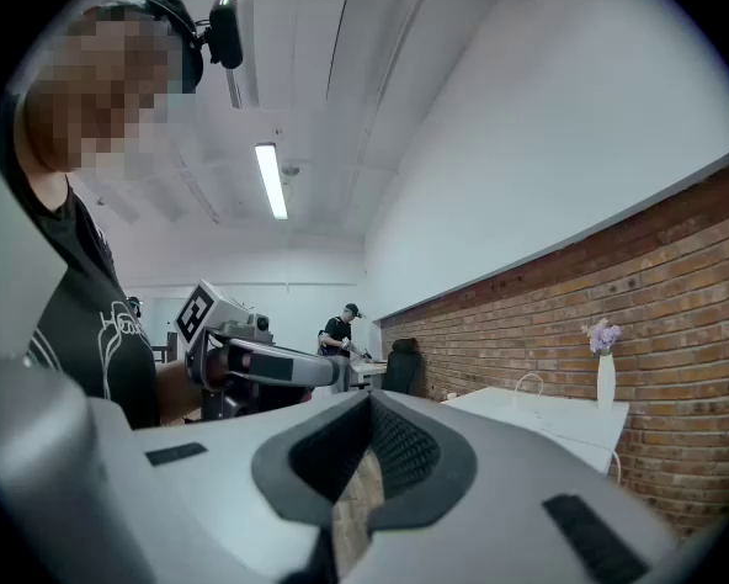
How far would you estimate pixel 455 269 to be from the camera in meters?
1.212

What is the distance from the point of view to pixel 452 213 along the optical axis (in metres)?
1.219

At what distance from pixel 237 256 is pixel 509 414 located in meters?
4.116

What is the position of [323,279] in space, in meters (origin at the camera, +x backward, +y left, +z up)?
(-3.385, 0.760, 0.241)

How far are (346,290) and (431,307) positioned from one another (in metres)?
1.976

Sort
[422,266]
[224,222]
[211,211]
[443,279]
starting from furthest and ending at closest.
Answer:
[224,222] > [211,211] > [422,266] > [443,279]

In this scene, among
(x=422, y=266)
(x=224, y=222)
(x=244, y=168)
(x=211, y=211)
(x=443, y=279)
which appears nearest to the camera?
(x=443, y=279)

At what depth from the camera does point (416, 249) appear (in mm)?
1744

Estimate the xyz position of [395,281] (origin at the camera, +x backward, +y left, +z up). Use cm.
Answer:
(-222.7, -37.9, 12.8)

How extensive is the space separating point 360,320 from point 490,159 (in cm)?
293.2

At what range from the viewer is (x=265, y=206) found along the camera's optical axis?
289.7 cm

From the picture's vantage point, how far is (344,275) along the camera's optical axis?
11.452 ft

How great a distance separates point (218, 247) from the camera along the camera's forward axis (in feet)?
10.035

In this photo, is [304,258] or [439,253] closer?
[439,253]

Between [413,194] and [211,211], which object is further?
[211,211]

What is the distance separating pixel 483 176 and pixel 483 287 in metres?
0.708

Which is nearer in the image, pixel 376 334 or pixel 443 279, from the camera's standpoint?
pixel 443 279

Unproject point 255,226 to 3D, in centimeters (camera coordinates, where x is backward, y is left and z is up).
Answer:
(-329.7, 214.6, 131.3)

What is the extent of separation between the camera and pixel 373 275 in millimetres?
3118

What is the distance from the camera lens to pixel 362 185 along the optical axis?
8.065ft

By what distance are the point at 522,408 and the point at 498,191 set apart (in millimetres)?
1103

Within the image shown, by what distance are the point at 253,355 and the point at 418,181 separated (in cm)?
201.5

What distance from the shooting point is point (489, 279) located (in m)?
1.073
